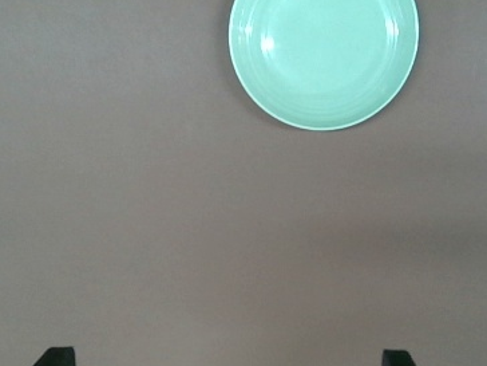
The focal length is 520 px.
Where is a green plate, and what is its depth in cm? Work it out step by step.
Position in the image: (324, 32)
Edge pixels: (229, 33), (419, 33)
Span in pixels = 419 - 229 = 190 px
Real span ≈ 20.0 cm
Depth = focal length × real span / span in pixels = 520 × 20.0 / 190 = 54.7 cm
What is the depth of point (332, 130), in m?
0.588
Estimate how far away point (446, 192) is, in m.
0.597
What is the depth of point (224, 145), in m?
0.595
